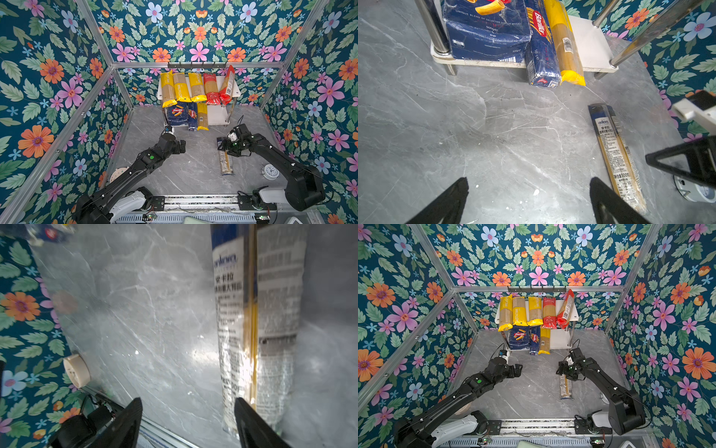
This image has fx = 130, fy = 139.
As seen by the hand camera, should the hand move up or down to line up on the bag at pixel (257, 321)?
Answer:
up
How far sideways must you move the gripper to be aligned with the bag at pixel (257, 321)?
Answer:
right 6.6 centimeters
